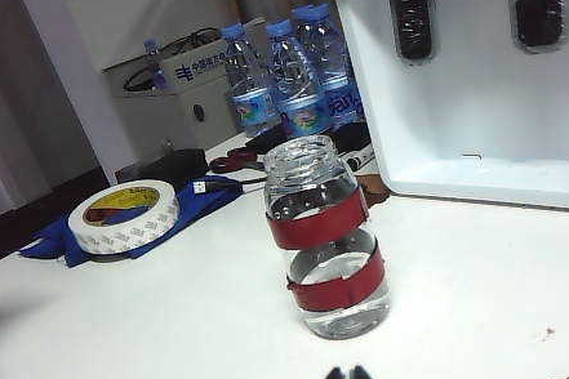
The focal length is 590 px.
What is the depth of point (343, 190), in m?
0.364
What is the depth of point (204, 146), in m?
2.118
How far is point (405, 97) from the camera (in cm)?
54.3
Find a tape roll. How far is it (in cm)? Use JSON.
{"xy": [98, 236], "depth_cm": 63.2}
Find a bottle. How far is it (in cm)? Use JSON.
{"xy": [298, 97], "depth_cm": 76.5}
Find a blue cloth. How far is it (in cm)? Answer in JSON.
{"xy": [58, 241], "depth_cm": 70.9}
